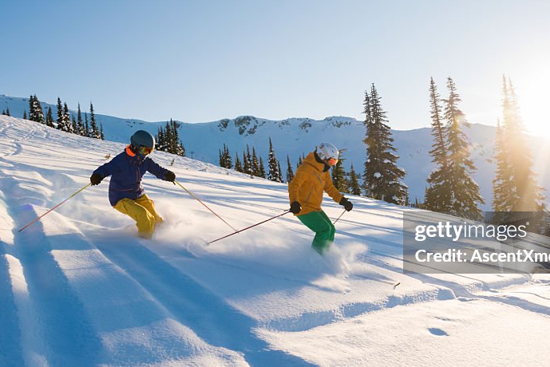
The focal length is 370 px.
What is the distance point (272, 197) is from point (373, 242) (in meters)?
7.03

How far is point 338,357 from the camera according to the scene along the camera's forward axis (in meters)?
2.95

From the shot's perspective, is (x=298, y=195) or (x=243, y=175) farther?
(x=243, y=175)

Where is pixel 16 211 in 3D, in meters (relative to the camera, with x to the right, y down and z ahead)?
(-4.13, 0.42, 6.63)

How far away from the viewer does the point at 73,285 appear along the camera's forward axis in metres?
3.87

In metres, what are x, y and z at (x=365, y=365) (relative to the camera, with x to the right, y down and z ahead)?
(0.71, 1.38, 2.85)

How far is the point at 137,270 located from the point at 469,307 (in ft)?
12.7

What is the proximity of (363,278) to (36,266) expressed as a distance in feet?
12.4

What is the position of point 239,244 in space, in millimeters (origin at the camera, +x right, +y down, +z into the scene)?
(-489, 903, 5728)

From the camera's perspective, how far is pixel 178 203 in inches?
346

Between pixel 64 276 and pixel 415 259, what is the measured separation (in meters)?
5.19

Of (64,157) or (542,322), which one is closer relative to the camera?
(542,322)

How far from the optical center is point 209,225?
22.2 feet

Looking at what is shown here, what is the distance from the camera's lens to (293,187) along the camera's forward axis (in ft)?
18.8

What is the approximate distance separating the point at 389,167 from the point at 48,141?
24.3m

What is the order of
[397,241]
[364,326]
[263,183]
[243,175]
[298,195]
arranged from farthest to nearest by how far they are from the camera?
[243,175] > [263,183] > [397,241] > [298,195] > [364,326]

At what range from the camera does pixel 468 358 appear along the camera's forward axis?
2.95 metres

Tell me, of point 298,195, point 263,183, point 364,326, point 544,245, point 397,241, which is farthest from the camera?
point 263,183

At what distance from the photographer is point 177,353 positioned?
2935 millimetres

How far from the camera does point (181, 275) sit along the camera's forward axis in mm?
4351

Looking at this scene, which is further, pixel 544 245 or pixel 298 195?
pixel 544 245

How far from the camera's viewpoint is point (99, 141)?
30511 millimetres

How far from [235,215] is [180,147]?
76797 mm
